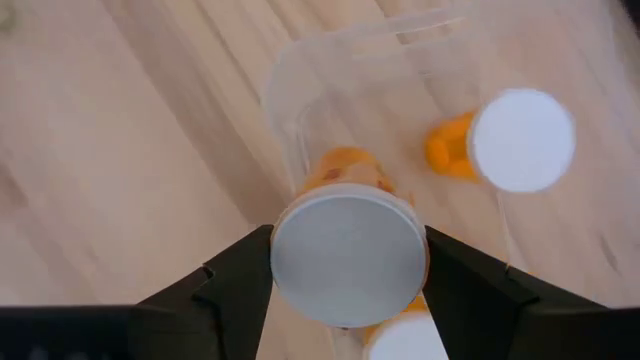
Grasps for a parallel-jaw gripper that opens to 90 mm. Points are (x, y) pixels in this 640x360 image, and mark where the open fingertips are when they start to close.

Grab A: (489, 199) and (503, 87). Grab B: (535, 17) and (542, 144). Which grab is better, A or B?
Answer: A

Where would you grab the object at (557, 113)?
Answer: [[486, 78], [491, 206]]

